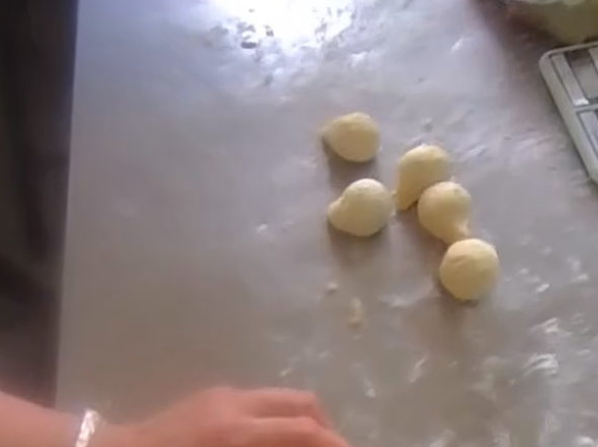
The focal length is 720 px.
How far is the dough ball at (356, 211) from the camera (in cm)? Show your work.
Opposite edges: (338, 231), (384, 185)
Real size: about 5.1 cm
Size in pixels = sqrt((384 - 338)^2 + (231 - 185)^2) = 65 px
Depth = focal length * real size / size in pixels = 720 * 5.1 / 65 = 56.5 cm
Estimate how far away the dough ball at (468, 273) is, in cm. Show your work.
Opposite edges: (469, 237), (469, 301)
Real size: about 4.7 cm
Size in pixels = 301 - 237 = 64 px
Depth = focal length * real size / size in pixels = 720 * 4.7 / 64 = 52.9 cm
